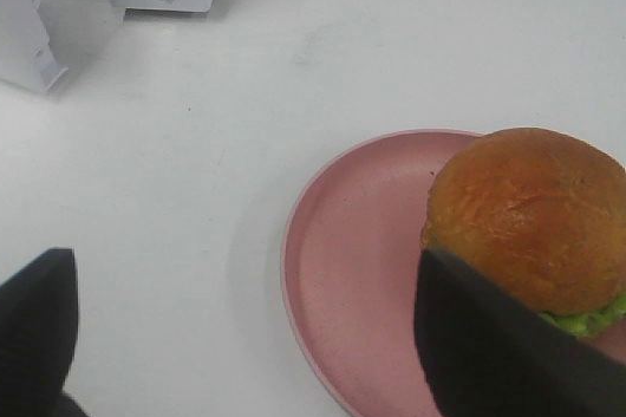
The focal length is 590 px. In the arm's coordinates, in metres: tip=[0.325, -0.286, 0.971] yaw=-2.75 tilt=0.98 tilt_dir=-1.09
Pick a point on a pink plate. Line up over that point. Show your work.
Pink plate: at (366, 265)
Going straight down, the gripper lands: below the picture
Offset right in the picture ≈ 0.049 m
Offset up in the picture ≈ 0.104 m
Picture right, in the arm's axes = (cos(yaw), sin(yaw)) = (cos(-2.75), sin(-2.75)) = (-0.924, -0.382)
Picture up, in the arm's axes = (-sin(yaw), cos(yaw)) = (0.382, -0.924)
Move = offset right · picture right + offset up · picture up = 0.049 · (-0.924, -0.382) + 0.104 · (0.382, -0.924) = (-0.006, -0.115) m
Target = tip + move = (0.325, -0.286) + (-0.006, -0.115) = (0.319, -0.401) m
Distance to move = √((-0.006)² + (-0.115)²) = 0.115 m
Already lined up (within 0.02 m)? 0.115 ≥ 0.02, so no
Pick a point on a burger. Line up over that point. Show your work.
Burger: at (526, 217)
Going straight down, the gripper lands: below the picture
Offset right in the picture ≈ 0.118 m
Offset up in the picture ≈ 0.087 m
Picture right, in the arm's axes = (cos(yaw), sin(yaw)) = (cos(-2.75), sin(-2.75)) = (-0.924, -0.382)
Picture up, in the arm's axes = (-sin(yaw), cos(yaw)) = (0.382, -0.924)
Move = offset right · picture right + offset up · picture up = 0.118 · (-0.924, -0.382) + 0.087 · (0.382, -0.924) = (-0.076, -0.125) m
Target = tip + move = (0.325, -0.286) + (-0.076, -0.125) = (0.249, -0.411) m
Distance to move = √((-0.076)² + (-0.125)²) = 0.146 m
Already lined up (within 0.02 m)? 0.146 ≥ 0.02, so no
